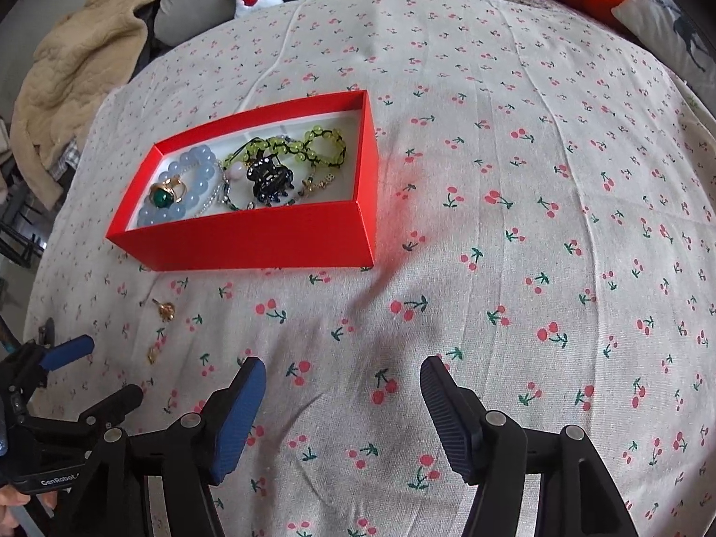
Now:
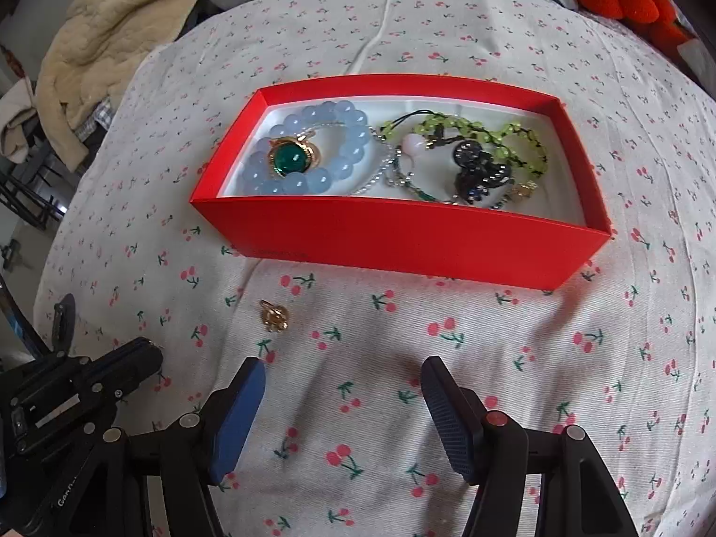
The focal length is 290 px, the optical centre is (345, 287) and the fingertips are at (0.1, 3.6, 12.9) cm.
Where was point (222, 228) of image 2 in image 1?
[132, 252]
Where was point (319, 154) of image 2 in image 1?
[185, 189]
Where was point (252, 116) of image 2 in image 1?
[150, 166]
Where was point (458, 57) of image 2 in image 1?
[328, 73]
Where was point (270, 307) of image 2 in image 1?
[163, 305]
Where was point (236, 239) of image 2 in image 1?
[142, 258]
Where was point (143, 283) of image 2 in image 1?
[96, 299]
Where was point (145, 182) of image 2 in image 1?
[98, 221]
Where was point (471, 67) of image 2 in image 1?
[336, 80]
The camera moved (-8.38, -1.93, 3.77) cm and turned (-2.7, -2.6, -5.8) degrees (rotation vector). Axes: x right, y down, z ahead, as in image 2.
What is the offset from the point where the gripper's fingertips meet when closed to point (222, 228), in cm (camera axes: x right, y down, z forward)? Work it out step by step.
Match in image 1: (132, 252)
Lens distortion: too large to triangulate
Estimated depth ≈ 13.8 cm
Right of the camera ≈ -6.3 cm
Down from the camera ≈ -3.0 cm
From the fingertips = (right, down, depth) - fingertips = (-6.3, -3.0, 13.8) - (0.1, 3.6, 12.9) = (-6.4, -6.6, 0.9) cm
Is that point where the fingertips would close? no
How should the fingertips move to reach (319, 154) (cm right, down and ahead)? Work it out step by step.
Match in image 1: (185, 189)
Lens distortion: too large to triangulate
Estimated depth ≈ 13.7 cm
Right of the camera ≈ -1.3 cm
Down from the camera ≈ -6.8 cm
From the fingertips = (right, down, depth) - fingertips = (-1.3, -6.8, 13.7) - (0.1, 3.6, 12.9) = (-1.4, -10.4, 0.8) cm
Is that point where the fingertips would close? no
